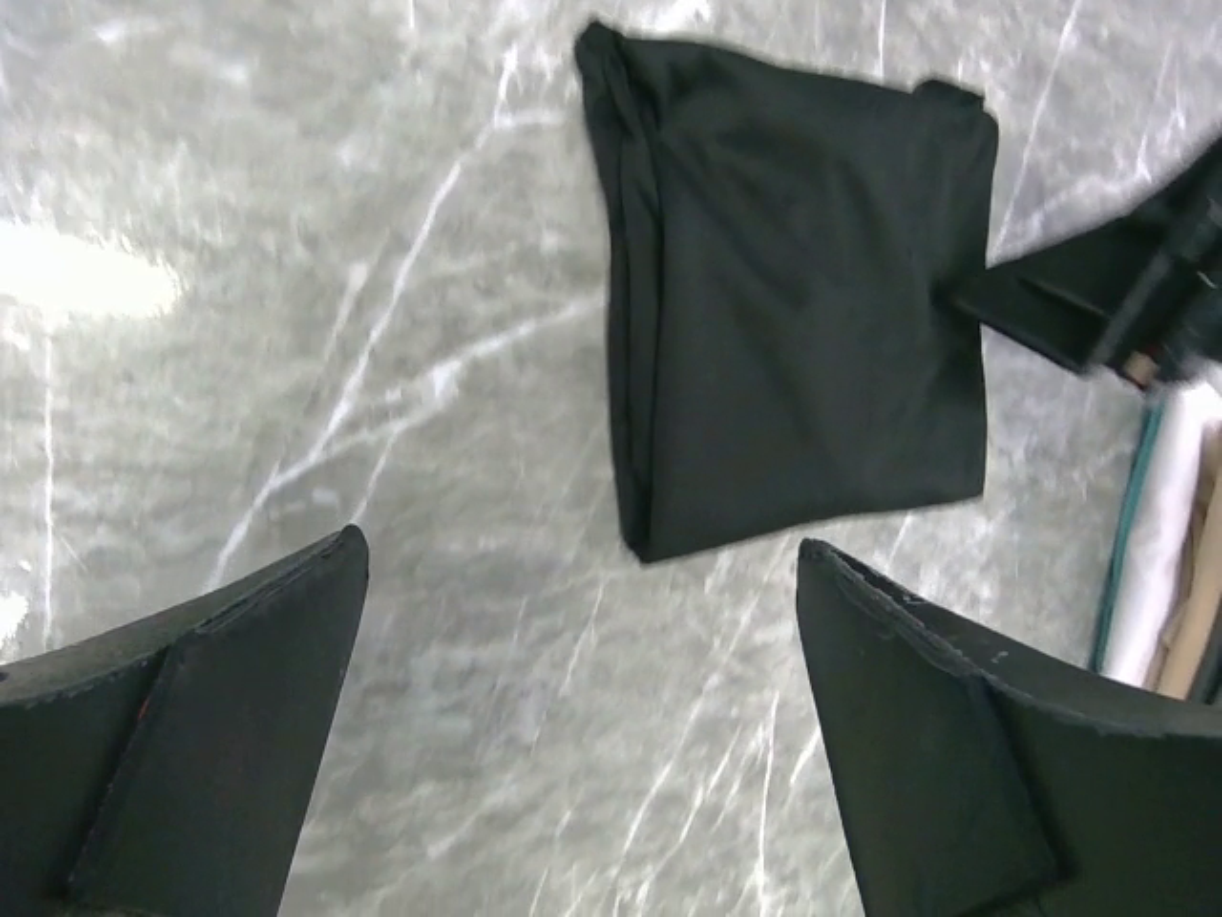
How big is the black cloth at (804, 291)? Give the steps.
Real span: about 18.7 cm
Edges: (784, 69), (825, 516)
Apparent span = sqrt((825 - 784)^2 + (516 - 69)^2) = 449 px
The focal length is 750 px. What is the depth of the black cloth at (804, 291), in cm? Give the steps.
Distance = focal length * real span / apparent span = 750 * 18.7 / 449 = 31.2 cm
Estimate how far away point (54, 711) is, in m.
0.067
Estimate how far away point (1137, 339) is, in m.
0.294
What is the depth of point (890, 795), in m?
0.099
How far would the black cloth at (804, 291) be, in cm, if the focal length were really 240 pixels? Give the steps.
Distance = focal length * real span / apparent span = 240 * 18.7 / 449 = 10.0 cm
